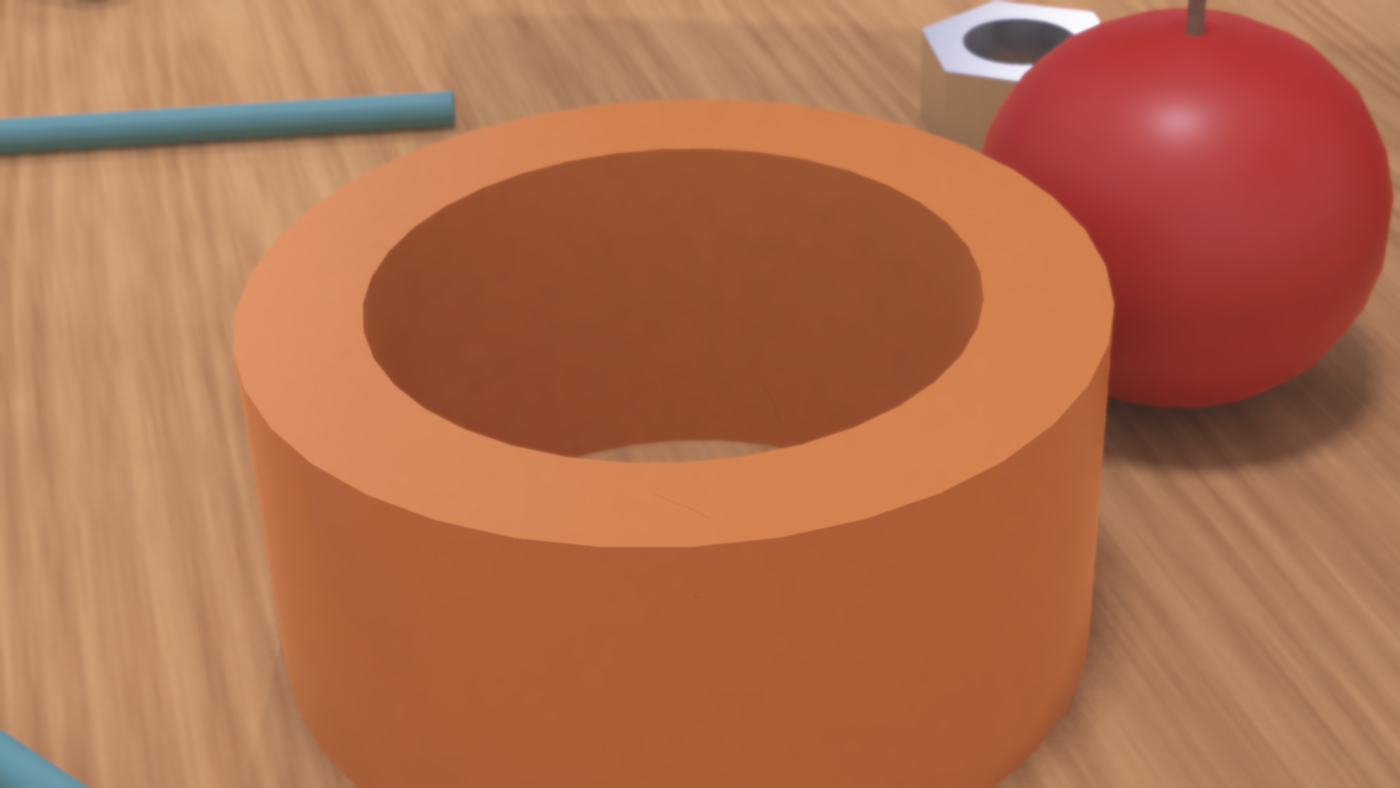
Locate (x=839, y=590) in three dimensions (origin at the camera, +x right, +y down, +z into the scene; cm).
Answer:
(1.5, 2.1, 24.6)

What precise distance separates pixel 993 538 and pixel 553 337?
92 millimetres

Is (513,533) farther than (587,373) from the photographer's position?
No

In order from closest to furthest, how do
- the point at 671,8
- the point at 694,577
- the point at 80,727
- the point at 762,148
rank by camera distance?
the point at 694,577 → the point at 80,727 → the point at 762,148 → the point at 671,8

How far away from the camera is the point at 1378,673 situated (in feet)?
0.960

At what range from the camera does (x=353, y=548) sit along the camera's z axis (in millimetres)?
256

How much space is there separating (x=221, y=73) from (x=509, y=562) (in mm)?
240

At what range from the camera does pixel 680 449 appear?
1.117 ft

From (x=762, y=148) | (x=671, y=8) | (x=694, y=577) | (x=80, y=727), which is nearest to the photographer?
(x=694, y=577)

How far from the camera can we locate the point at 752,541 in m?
0.240

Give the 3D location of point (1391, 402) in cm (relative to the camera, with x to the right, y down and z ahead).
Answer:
(10.3, 0.1, 34.5)

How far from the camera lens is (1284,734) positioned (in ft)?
0.930

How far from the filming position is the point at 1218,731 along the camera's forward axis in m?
0.284

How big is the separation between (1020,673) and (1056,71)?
0.319 feet

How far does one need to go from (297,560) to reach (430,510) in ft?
0.099

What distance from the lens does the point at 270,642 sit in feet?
1.001

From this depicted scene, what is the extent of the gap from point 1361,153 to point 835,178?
0.074 meters

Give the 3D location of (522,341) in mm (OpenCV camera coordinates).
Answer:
(-25, -7, 324)

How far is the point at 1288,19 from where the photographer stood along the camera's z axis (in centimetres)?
46.2

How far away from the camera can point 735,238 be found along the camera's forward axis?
32.3 cm

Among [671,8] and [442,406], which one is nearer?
[442,406]

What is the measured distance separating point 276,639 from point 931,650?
95 millimetres

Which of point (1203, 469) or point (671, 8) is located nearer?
point (1203, 469)
